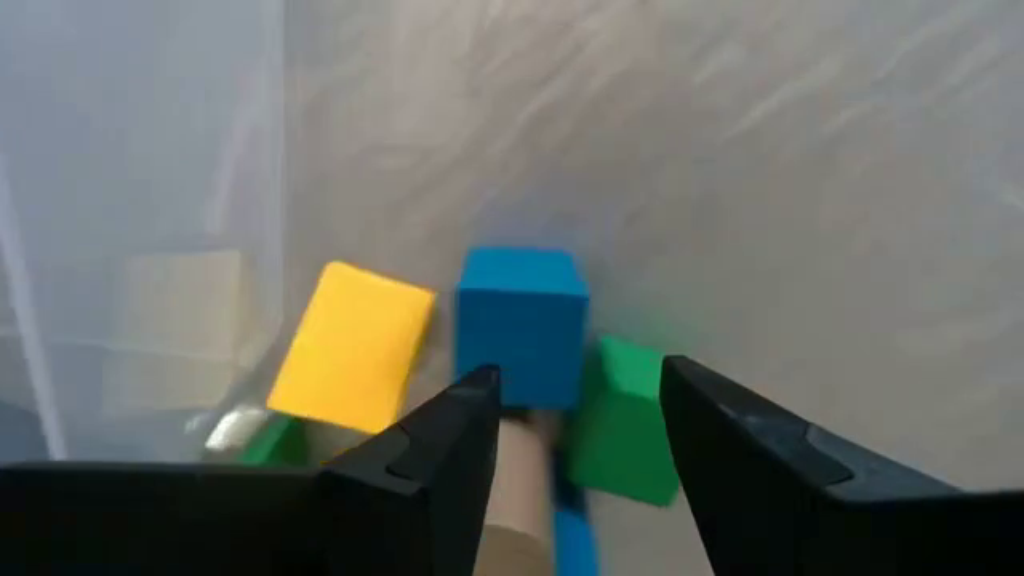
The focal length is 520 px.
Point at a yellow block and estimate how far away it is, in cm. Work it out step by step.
Pixel: (343, 378)
Edge pixels: (329, 421), (375, 275)
Size in the image = sqrt((375 - 329)^2 + (421 - 275)^2) = 153 px
Physical size ≈ 4.0 cm
Distance from the camera = focal length * physical size / size in the image = 520 * 4.0 / 153 = 13.6 cm
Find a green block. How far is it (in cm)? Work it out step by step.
Pixel: (620, 455)
Edge pixels: (616, 494), (649, 349)
Size in the image = sqrt((649 - 616)^2 + (494 - 349)^2) = 149 px
Physical size ≈ 4.1 cm
Distance from the camera = focal length * physical size / size in the image = 520 * 4.1 / 149 = 14.3 cm
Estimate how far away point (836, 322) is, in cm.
15.2
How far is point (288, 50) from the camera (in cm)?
12.3
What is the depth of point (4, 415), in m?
0.158
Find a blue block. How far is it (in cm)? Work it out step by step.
Pixel: (520, 293)
Edge pixels: (456, 324), (584, 330)
Size in the image = sqrt((584 - 456)^2 + (330 - 324)^2) = 128 px
Physical size ≈ 2.9 cm
Distance from the camera = focal length * physical size / size in the image = 520 * 2.9 / 128 = 11.8 cm
